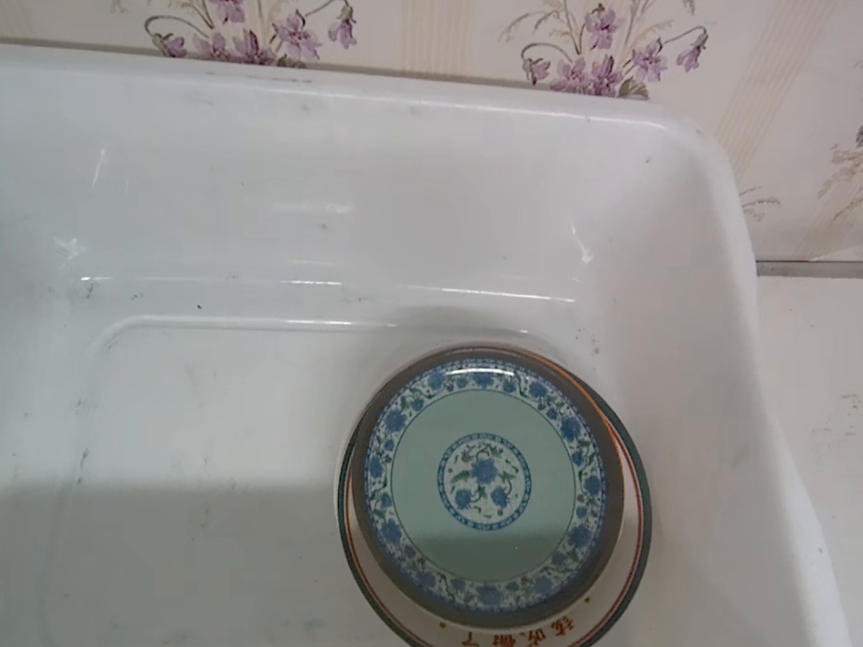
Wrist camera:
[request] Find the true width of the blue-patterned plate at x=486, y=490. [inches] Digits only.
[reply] 5.9
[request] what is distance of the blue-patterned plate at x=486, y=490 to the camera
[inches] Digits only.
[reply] 14.1
